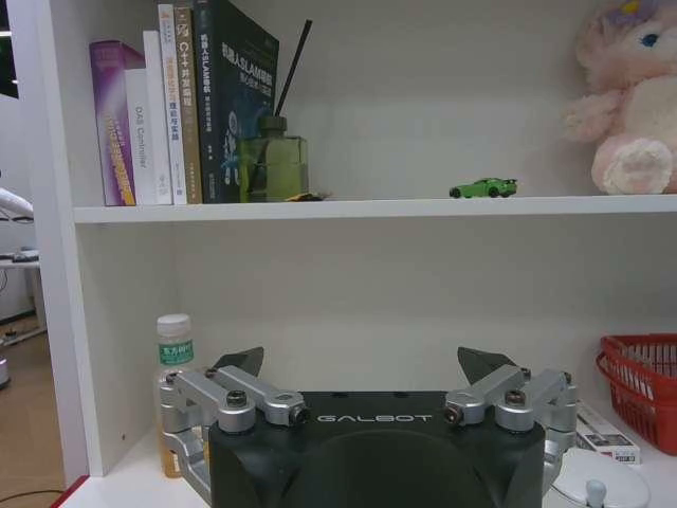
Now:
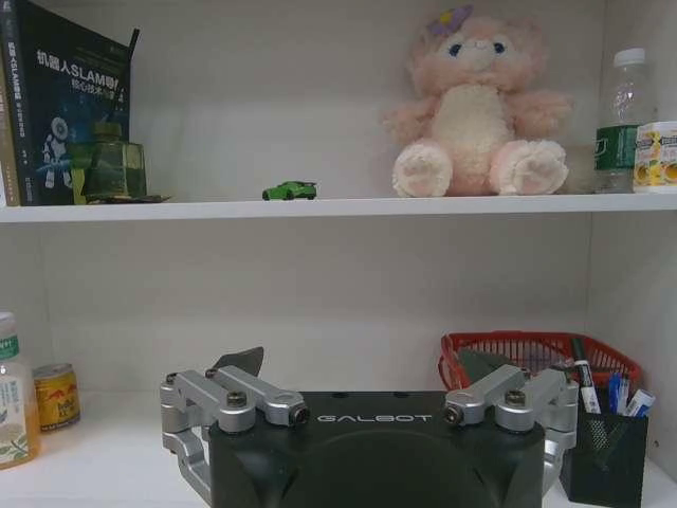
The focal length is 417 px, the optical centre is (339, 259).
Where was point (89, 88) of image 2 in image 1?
[250, 82]
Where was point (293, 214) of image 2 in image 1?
[519, 212]
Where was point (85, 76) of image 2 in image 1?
[248, 70]
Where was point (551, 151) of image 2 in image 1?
out of view
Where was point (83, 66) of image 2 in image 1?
[247, 59]
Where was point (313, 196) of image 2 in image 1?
[511, 193]
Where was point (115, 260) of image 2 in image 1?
[251, 261]
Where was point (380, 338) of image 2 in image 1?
[528, 340]
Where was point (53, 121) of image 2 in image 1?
[229, 115]
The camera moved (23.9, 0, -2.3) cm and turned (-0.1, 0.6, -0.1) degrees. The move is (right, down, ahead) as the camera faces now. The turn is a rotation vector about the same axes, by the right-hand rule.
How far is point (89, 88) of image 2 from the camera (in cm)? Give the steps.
Same point in image 1: (250, 82)
Lens distortion: small
Without the rotation = (250, 82) rotated by (0.1, -0.6, 0.1) degrees = (246, 81)
Parallax in x = 246 − 89 = 157 px
Pixels from centre = 246 − 339 = -93 px
Depth = (focal length × move right − pixels from centre × move ahead) ÷ parallax = (417 × 23.9 − (-93) × (-2.3)) ÷ 157 = (9966.3 − 213.9) ÷ 157 = 9752.4 ÷ 157 = 62.1 cm
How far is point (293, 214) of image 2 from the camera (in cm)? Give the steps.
Same point in image 1: (519, 212)
Lens distortion: small
Without the rotation = (519, 212) rotated by (0.1, -0.6, 0.1) degrees = (514, 212)
Parallax in x = 514 − 293 = 221 px
Pixels from centre = 514 − 339 = 175 px
Depth = (focal length × move right − pixels from centre × move ahead) ÷ parallax = (417 × 23.9 − 175 × (-2.3)) ÷ 221 = (9966.3 − (-402.5)) ÷ 221 = 10368.8 ÷ 221 = 46.9 cm
